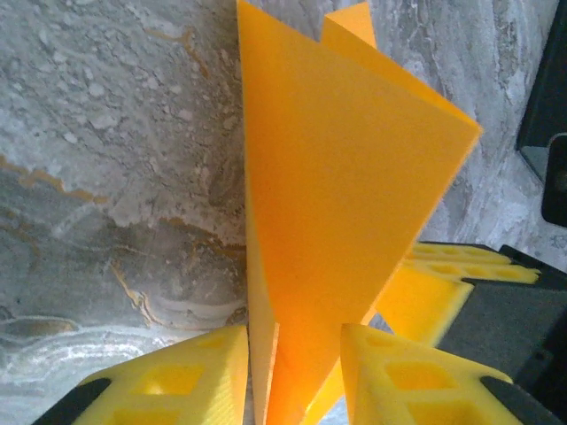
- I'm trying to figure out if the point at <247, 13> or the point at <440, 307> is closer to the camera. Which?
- the point at <247, 13>
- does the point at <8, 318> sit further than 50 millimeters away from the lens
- yes
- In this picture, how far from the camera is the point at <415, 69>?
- approx. 185 millimeters
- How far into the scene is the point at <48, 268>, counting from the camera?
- approx. 87 millimeters
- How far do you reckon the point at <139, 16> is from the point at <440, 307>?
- approx. 129 millimeters
